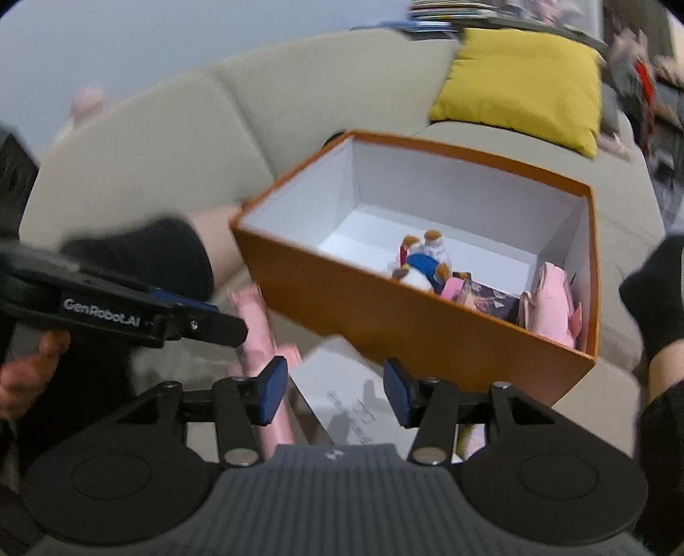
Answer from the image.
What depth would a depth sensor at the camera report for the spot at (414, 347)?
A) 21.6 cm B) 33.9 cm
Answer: A
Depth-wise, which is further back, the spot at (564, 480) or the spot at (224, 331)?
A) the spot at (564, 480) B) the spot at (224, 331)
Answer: B
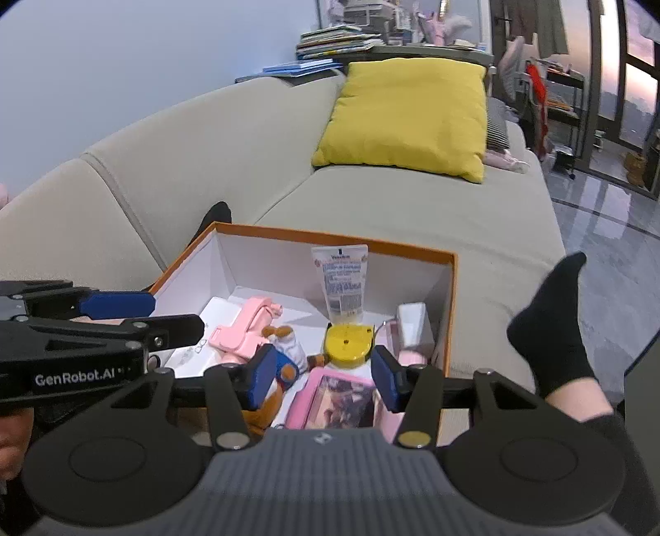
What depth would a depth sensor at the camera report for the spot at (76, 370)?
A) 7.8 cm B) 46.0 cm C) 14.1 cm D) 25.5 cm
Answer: A
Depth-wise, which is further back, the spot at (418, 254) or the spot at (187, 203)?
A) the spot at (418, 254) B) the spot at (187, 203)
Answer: B
